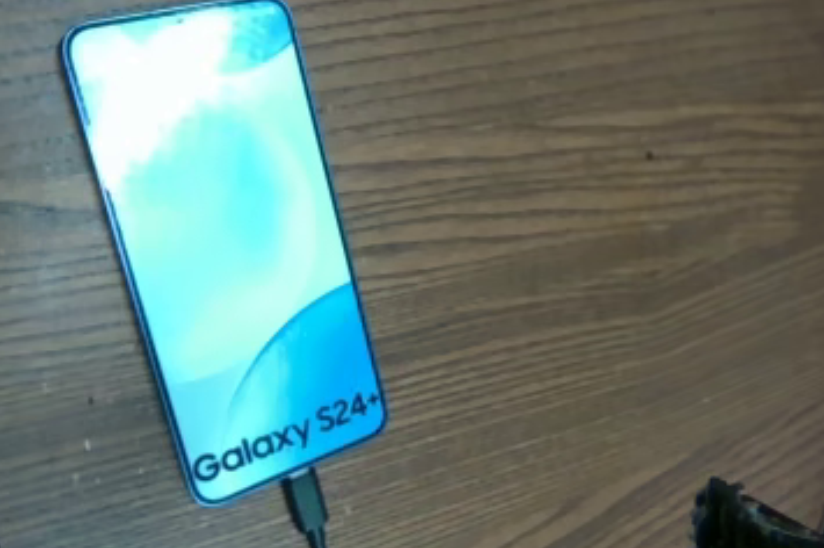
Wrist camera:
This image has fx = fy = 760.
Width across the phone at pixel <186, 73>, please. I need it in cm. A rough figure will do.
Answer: 7
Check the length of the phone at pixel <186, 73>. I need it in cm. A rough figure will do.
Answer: 16
